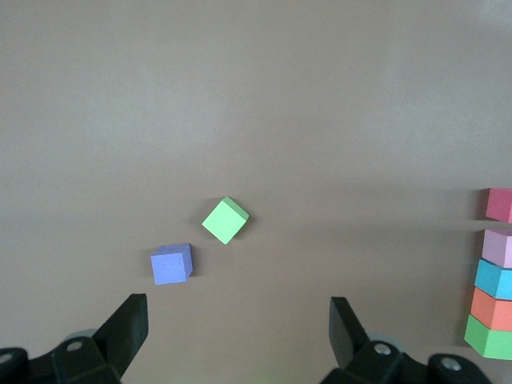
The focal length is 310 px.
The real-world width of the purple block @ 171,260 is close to 7.7 centimetres.
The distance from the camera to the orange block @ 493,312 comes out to 59.8 centimetres.
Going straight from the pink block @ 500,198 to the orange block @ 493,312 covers 22.3 centimetres.
